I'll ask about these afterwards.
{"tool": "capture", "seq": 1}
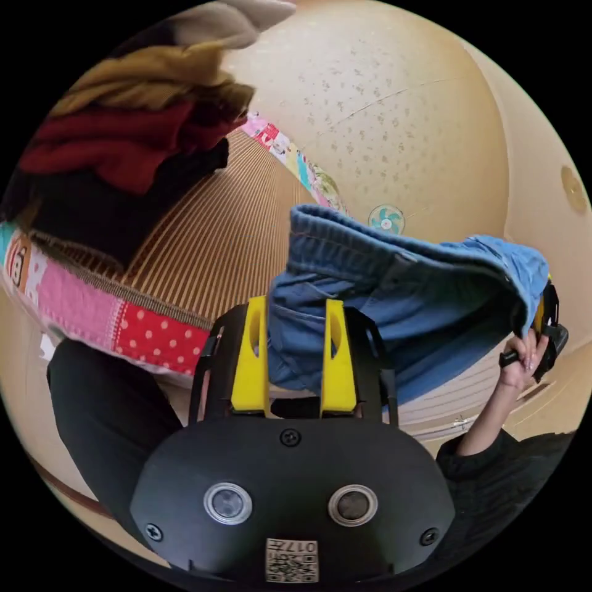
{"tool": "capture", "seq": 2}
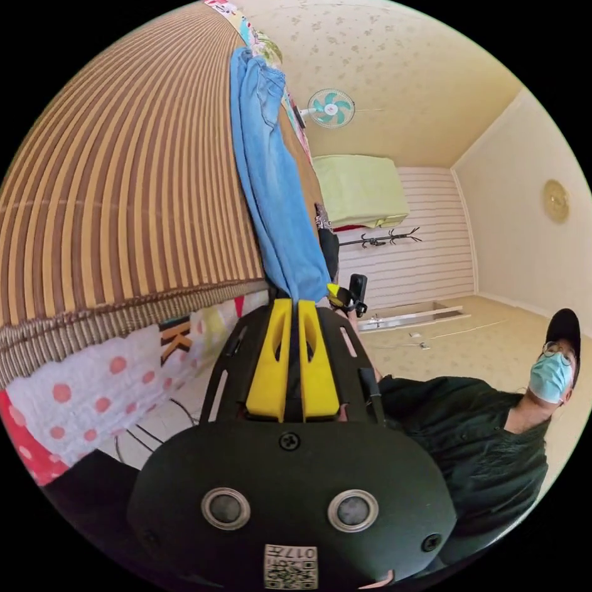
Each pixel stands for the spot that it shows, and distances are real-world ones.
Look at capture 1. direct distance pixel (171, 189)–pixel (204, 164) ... 12cm
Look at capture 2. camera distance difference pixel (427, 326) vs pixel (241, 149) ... 147cm
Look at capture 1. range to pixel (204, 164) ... 27cm
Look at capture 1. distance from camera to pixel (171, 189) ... 21cm
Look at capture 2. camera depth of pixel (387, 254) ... 239cm
